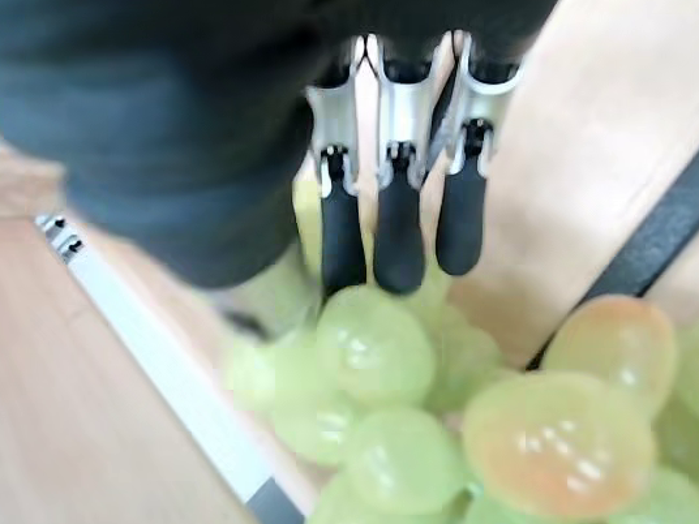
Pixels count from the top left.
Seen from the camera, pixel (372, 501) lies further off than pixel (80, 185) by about 3.9 centimetres.
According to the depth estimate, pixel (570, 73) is 12.5 centimetres from the camera.
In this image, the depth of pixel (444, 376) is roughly 11.4 centimetres.
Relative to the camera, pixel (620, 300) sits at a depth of 10.1 centimetres.
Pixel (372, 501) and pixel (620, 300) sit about 7.6 centimetres from each other.
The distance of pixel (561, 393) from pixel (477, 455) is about 2.2 centimetres.
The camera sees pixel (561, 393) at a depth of 8.3 centimetres.
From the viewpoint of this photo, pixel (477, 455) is 8.8 centimetres away.
